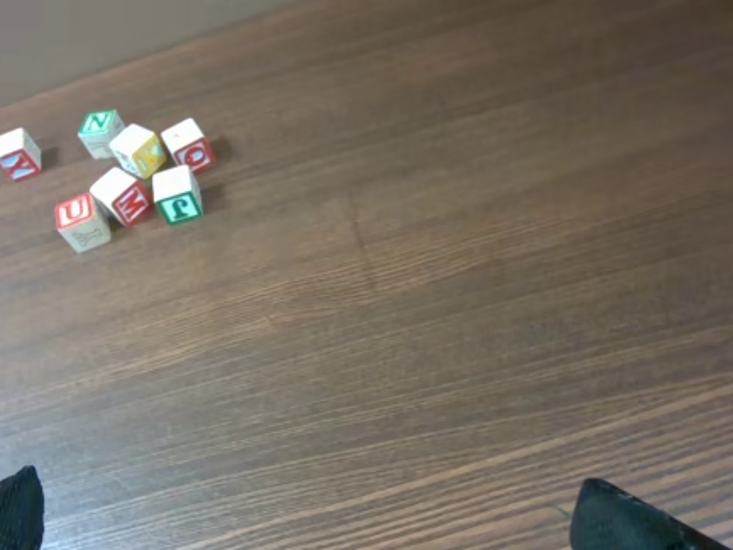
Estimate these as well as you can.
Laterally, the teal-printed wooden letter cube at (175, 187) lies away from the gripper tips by 0.104 m to the left.
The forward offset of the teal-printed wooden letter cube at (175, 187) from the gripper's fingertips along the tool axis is 0.346 m.
